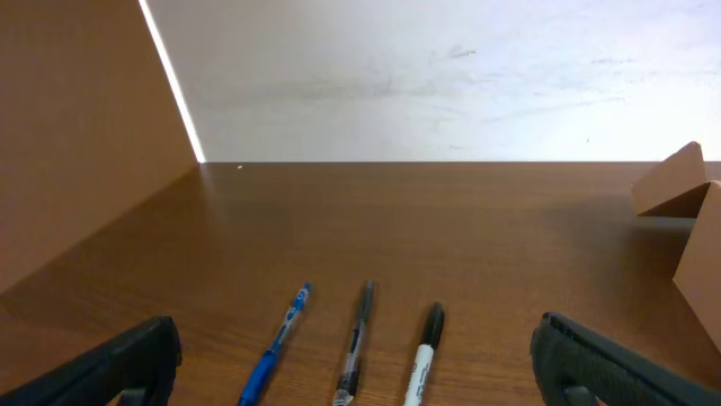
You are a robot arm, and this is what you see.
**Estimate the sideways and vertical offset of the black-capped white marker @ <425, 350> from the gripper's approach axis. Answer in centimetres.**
It's 4.9 centimetres to the right and 15.0 centimetres down in the gripper's frame.

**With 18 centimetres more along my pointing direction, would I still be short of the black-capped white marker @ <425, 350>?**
No

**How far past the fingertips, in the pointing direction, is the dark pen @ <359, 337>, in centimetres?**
Close to 15.3 centimetres.

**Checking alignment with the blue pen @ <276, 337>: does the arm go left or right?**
Should be left.

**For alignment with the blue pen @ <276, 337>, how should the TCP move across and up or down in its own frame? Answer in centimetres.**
In the tool frame, pointing the fingers straight at the blue pen @ <276, 337> calls for a shift of 7.4 centimetres to the left and 17.2 centimetres down.

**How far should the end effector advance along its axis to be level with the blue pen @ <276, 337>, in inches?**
Approx. 6.4 inches.

